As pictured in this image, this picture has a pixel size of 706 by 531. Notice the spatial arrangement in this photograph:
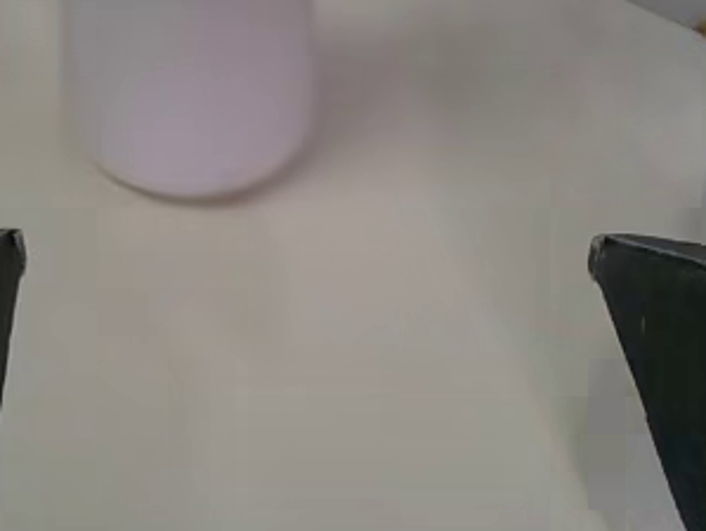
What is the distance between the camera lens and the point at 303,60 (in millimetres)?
270

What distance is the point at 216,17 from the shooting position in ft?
0.771

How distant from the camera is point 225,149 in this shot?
271mm

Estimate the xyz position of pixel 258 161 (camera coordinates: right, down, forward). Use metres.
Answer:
(-0.029, -0.032, 0.280)

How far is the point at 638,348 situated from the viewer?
0.101m

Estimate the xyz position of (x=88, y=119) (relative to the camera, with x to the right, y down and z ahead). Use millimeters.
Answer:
(-80, -44, 272)

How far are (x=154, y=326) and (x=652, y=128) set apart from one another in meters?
0.194

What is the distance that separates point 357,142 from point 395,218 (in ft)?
0.109

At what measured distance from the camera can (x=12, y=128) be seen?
0.958ft

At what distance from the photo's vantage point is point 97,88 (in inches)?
10.25

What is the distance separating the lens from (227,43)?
0.243 meters

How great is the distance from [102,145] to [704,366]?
0.720 ft

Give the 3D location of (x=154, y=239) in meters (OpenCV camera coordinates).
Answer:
(-0.059, -0.008, 0.275)

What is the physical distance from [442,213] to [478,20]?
0.105 metres

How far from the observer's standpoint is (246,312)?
0.265 m

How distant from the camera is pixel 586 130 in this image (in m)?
0.336

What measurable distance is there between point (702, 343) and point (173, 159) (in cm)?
20.4
